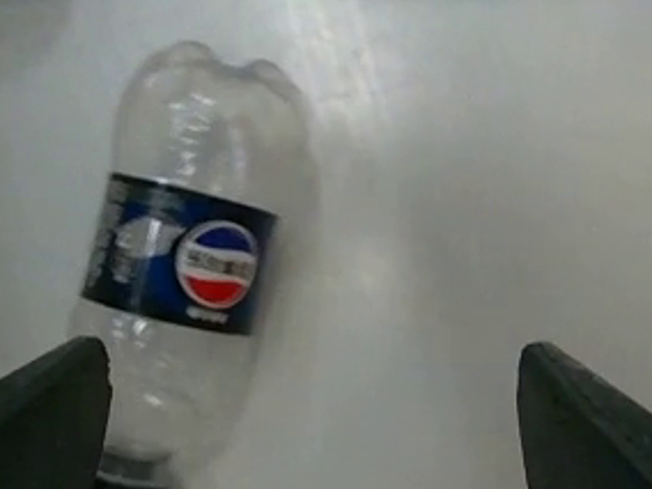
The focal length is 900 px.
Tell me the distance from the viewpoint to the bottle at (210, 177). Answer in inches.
about 10.9 in
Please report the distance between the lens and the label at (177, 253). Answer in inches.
about 10.7 in
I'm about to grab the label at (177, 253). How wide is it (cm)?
about 5.2 cm
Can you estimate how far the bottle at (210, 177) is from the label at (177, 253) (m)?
about 0.026 m
